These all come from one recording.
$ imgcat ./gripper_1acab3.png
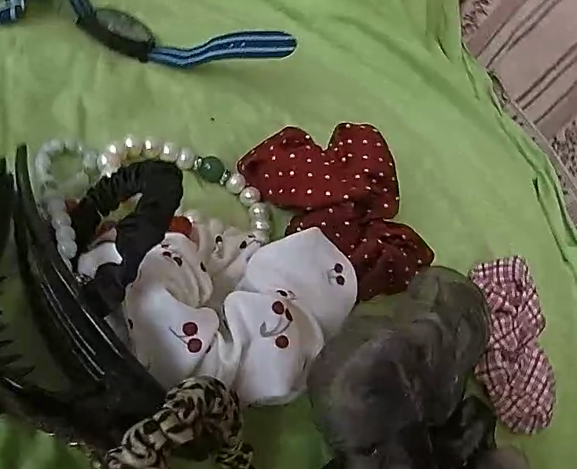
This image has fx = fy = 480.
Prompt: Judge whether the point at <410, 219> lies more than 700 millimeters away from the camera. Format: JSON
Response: {"value": false}

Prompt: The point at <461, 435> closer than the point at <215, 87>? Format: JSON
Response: {"value": true}

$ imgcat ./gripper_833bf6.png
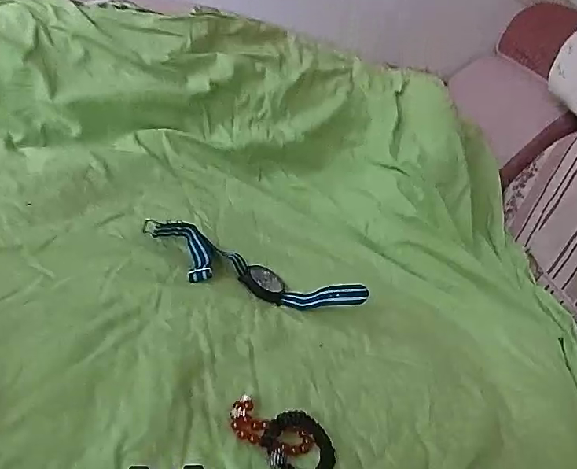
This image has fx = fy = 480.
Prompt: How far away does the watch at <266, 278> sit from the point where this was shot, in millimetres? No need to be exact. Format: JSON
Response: {"value_mm": 460}

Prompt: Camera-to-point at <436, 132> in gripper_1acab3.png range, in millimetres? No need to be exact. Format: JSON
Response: {"value_mm": 405}

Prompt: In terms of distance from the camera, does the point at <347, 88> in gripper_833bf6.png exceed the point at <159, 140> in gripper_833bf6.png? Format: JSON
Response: {"value": true}

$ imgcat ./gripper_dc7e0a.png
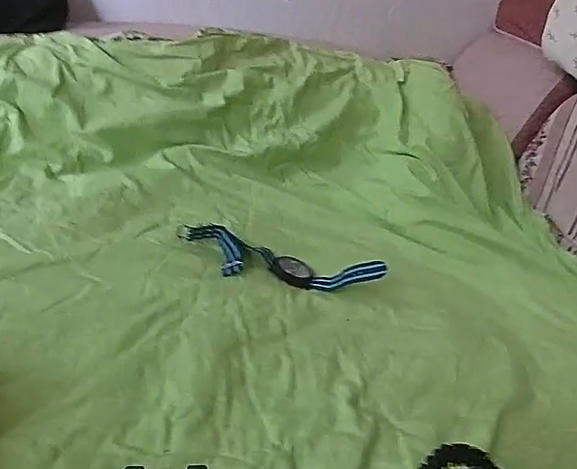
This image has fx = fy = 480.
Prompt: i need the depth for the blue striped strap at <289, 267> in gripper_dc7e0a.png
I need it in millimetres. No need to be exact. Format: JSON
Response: {"value_mm": 501}

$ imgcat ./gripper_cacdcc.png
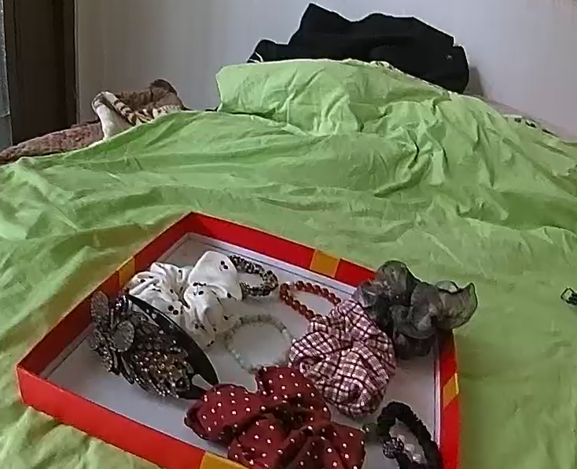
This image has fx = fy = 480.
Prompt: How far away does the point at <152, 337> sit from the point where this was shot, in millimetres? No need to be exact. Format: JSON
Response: {"value_mm": 265}

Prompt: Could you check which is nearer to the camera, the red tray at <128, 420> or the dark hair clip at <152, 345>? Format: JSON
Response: {"value": "red tray"}

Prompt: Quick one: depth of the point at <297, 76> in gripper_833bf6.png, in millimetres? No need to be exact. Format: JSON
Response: {"value_mm": 629}

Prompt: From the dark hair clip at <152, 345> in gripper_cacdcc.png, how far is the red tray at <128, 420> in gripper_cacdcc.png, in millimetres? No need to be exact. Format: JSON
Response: {"value_mm": 51}

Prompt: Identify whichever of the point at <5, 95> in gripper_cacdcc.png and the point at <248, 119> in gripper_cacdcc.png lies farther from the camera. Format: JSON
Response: {"value": "point at <5, 95> in gripper_cacdcc.png"}

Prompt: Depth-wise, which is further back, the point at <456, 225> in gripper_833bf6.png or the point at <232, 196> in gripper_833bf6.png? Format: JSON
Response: {"value": "point at <456, 225> in gripper_833bf6.png"}

